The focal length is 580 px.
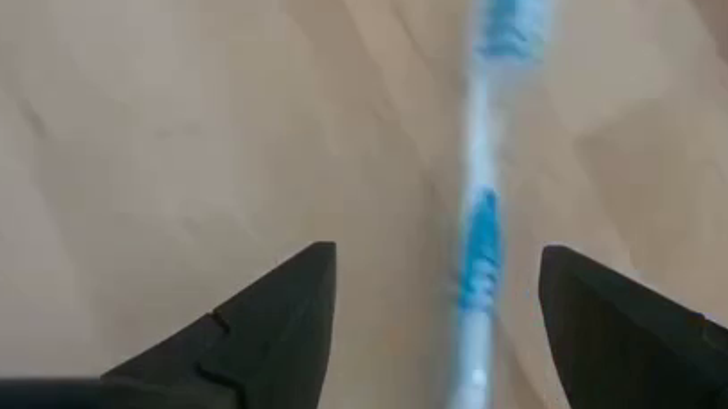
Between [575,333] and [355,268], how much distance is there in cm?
7.7

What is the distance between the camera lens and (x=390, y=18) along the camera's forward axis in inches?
6.57

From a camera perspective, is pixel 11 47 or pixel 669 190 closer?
pixel 11 47

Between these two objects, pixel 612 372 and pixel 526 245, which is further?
pixel 526 245

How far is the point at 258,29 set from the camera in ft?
0.53

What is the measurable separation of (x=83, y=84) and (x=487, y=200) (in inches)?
4.31

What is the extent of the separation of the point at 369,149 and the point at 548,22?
0.07 metres

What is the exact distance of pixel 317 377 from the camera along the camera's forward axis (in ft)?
0.31

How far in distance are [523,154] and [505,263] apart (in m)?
0.03

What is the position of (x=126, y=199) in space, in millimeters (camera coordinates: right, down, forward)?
(-60, -2, 150)

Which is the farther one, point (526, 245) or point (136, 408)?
point (526, 245)

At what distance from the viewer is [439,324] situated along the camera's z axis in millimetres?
161

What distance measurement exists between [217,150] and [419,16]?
0.07 metres

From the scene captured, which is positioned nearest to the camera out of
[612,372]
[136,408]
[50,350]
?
[136,408]

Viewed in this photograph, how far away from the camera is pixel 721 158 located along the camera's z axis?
0.18 meters

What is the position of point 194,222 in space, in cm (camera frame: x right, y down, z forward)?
(-4.3, 0.4, 15.3)

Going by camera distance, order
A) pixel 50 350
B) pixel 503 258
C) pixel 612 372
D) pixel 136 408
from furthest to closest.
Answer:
pixel 503 258, pixel 50 350, pixel 612 372, pixel 136 408

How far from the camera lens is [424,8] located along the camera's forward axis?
0.554 feet

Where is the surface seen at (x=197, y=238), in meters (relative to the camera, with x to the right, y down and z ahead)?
(-0.042, 0.008, 0.152)

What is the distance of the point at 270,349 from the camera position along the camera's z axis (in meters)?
0.07

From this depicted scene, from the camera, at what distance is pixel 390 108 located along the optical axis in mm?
164

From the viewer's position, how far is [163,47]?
15.6cm

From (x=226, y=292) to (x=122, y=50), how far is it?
6.9 cm
